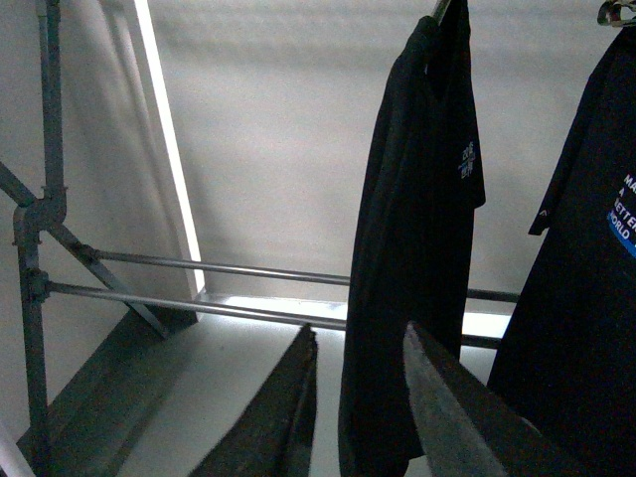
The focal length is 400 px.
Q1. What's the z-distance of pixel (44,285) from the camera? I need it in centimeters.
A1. about 103.0 cm

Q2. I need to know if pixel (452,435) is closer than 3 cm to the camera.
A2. no

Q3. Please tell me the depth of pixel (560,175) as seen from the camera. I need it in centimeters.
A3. about 63.2 cm

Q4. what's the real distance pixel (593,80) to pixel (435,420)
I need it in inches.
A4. about 26.9 in

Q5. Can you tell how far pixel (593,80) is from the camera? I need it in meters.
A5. about 0.575 m

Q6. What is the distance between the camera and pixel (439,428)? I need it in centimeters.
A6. about 7.8 cm

